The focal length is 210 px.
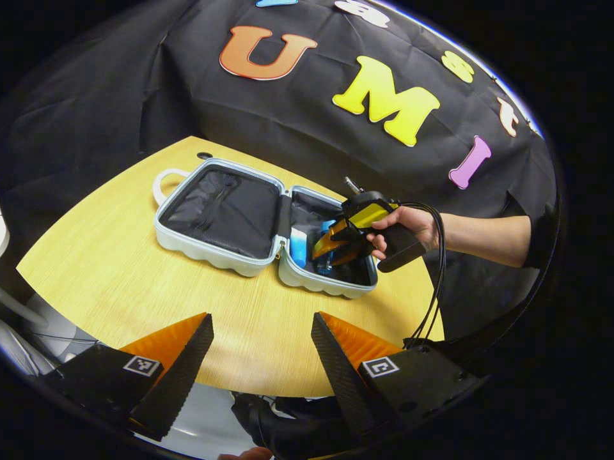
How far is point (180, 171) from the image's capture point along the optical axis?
1.226ft

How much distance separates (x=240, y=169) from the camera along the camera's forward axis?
475mm

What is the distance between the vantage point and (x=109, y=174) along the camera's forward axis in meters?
0.481

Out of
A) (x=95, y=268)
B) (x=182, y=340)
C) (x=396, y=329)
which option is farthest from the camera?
(x=396, y=329)

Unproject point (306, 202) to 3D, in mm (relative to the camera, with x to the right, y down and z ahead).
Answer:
(1, -89, 568)

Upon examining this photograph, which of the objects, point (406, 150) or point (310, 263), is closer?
point (310, 263)

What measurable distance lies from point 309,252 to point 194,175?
1.037 feet

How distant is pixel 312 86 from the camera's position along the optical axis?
1.635 ft

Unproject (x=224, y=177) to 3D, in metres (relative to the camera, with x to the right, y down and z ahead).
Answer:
(-0.195, -0.145, 0.444)

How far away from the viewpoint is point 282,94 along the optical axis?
51.8 centimetres

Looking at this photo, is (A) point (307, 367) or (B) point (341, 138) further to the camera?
(B) point (341, 138)

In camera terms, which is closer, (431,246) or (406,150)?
(431,246)

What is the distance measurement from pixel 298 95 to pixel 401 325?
81.9 centimetres

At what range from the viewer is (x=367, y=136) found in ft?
1.999

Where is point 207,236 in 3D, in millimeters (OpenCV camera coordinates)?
(-156, 12, 293)

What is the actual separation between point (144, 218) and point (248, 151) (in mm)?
492

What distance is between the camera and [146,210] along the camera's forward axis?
0.301 m

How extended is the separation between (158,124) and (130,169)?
37.4 cm

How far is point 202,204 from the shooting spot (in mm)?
338

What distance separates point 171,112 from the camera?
0.506m

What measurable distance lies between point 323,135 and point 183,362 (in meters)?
0.712

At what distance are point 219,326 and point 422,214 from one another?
14.19 inches

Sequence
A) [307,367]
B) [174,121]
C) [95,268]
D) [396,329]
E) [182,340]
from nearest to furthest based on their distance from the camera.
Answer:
[182,340], [95,268], [307,367], [396,329], [174,121]
